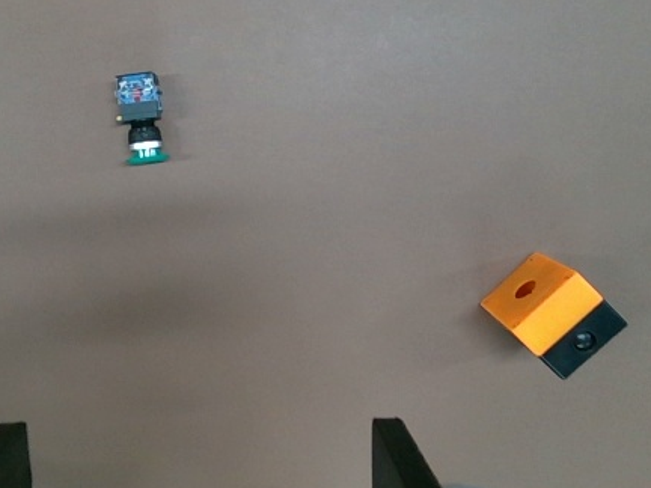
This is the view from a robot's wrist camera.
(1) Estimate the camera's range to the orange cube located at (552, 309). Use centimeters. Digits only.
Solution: 47.9
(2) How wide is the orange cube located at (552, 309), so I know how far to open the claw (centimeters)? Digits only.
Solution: 9.6
